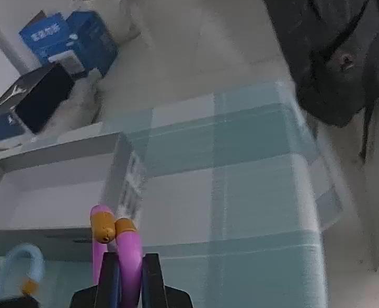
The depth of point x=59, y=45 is 1.31 m.
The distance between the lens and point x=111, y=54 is 1.51 m.
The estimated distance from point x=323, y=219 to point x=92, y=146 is 0.40 m.
